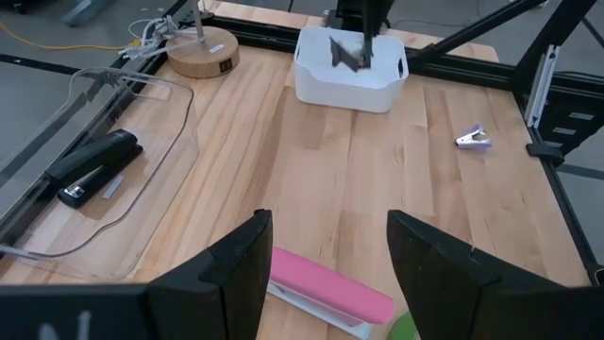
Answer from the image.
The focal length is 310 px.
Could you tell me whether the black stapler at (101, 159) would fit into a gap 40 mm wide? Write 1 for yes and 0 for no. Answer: 0
